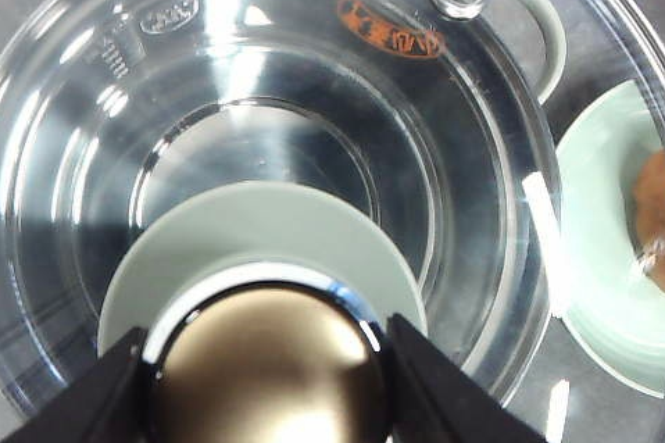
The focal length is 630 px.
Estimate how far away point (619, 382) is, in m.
0.395
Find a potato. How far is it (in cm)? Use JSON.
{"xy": [660, 218], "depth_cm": 38.5}
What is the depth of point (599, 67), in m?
0.410
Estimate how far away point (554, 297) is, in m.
0.237
